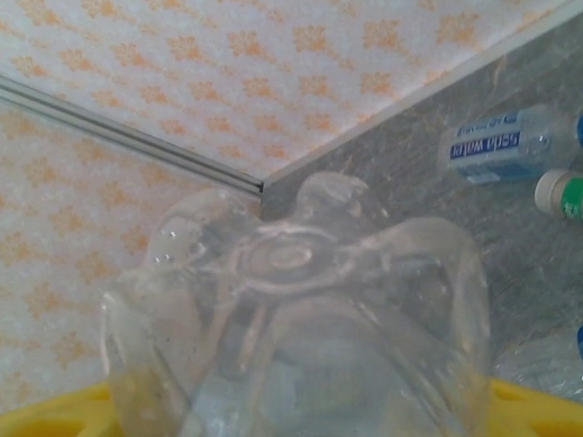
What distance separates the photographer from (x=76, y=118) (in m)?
0.818

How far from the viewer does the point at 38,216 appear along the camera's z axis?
0.761 meters

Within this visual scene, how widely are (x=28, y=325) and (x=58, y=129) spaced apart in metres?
0.348

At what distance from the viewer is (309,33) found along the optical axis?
58.8 centimetres

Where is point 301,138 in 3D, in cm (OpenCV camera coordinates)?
(2.0, -14.9, 82.7)

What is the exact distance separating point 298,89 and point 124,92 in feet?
1.005

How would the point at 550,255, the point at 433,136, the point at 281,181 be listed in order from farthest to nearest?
the point at 281,181, the point at 433,136, the point at 550,255

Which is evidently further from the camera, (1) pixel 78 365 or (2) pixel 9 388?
(1) pixel 78 365

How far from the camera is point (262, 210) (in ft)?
3.073

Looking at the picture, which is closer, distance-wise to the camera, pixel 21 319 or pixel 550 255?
pixel 550 255

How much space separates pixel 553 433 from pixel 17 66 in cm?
87.6

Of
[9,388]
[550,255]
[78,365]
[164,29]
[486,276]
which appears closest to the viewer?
[550,255]

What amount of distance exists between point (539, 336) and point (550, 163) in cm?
15.8

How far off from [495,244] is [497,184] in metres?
0.068

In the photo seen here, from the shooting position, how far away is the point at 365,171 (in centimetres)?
67.3

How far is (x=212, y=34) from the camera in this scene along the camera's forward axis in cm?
61.3

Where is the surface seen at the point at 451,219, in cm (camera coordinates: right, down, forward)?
(18.7, 0.1, 50.7)

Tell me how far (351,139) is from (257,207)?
350 millimetres

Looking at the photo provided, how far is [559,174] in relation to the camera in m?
0.378

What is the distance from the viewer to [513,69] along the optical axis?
497 mm

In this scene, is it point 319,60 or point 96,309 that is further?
point 96,309

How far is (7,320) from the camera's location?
69.9cm

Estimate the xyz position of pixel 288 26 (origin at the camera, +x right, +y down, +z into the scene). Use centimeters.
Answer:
(-0.4, -25.2, 58.1)
